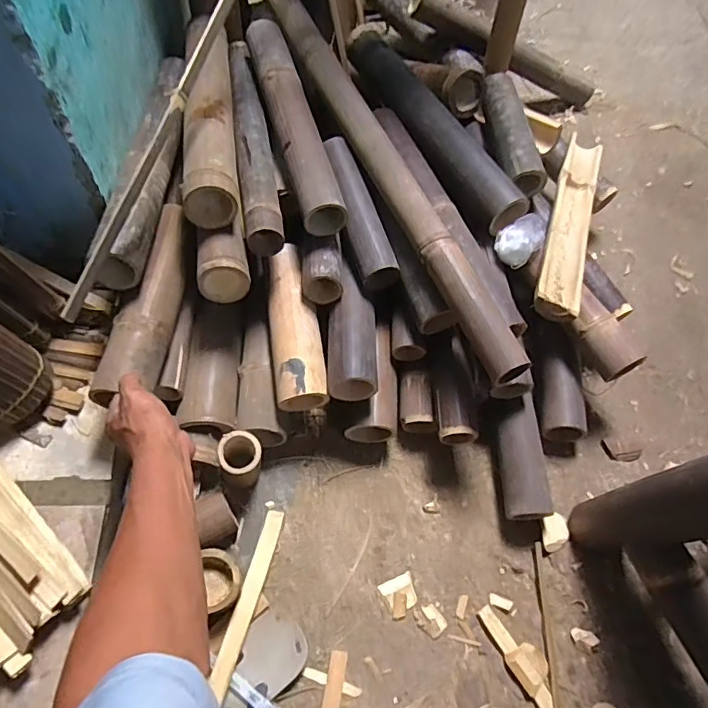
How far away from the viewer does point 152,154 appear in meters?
0.581

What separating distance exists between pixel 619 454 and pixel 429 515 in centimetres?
32.6

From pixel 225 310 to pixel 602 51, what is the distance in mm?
1173

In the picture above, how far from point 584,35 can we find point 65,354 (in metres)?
1.399

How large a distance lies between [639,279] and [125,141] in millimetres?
921

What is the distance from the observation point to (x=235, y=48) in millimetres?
881

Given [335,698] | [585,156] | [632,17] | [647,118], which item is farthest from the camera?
[632,17]

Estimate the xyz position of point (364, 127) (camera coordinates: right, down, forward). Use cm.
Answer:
(1.5, -33.5, 74.4)

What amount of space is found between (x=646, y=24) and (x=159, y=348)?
4.873 ft

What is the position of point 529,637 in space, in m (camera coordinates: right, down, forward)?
(0.234, 0.378, 0.669)

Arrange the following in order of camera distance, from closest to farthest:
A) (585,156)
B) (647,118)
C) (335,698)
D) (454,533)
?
(335,698) < (454,533) < (585,156) < (647,118)

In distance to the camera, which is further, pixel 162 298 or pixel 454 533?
pixel 454 533

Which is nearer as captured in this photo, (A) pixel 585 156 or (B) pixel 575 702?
(B) pixel 575 702

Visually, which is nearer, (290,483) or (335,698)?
(335,698)

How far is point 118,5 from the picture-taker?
68.0cm

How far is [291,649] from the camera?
617 millimetres

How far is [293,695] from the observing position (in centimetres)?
61.5

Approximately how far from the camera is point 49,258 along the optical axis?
2.436ft

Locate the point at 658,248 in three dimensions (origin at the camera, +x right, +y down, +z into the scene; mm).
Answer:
(601, -209, 990)

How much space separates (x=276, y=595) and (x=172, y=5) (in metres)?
1.010

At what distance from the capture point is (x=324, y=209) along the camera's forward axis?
68.0 centimetres

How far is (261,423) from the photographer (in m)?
0.683

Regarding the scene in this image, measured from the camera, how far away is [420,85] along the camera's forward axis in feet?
2.837
